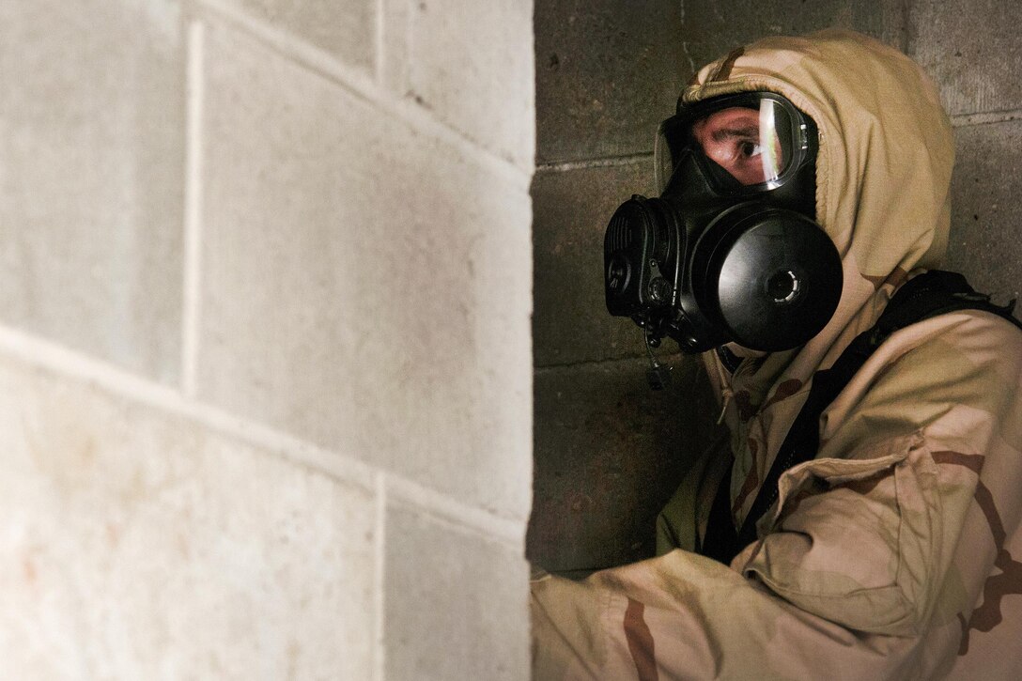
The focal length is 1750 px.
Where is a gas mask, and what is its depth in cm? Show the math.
Position in the image: (727, 231)
Edge pixels: (696, 352), (759, 92)
Size in pixels = √((759 − 696)² + (352 − 92)²) = 268 px
Real size ≈ 21.3 cm
Distance from the camera = focal length × real size / size in pixels = 1750 × 21.3 / 268 = 139.1 cm
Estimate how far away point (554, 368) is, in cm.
173.1
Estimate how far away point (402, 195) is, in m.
0.919
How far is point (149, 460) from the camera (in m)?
0.807
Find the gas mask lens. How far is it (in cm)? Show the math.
Position in the image: (731, 146)
Edge pixels: (654, 152), (796, 138)
Size in pixels = √((796 − 654)² + (152 − 138)²) = 143 px
Real size ≈ 11.6 cm
Distance from the camera = focal length × real size / size in pixels = 1750 × 11.6 / 143 = 142.0 cm
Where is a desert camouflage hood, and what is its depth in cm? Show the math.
Position in the image: (850, 206)
Edge pixels: (740, 517), (874, 42)
Size in pixels = √((874 − 740)² + (517 − 42)²) = 494 px
Real size ≈ 39.6 cm
Distance from the camera = focal length × real size / size in pixels = 1750 × 39.6 / 494 = 140.3 cm
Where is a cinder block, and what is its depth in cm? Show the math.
Position in the image: (361, 279)
Edge pixels: (209, 34), (520, 517)
Size in pixels = √((520 − 209)² + (517 − 34)²) = 574 px
Real size ≈ 29.3 cm
Distance from the camera = focal length × real size / size in pixels = 1750 × 29.3 / 574 = 89.3 cm
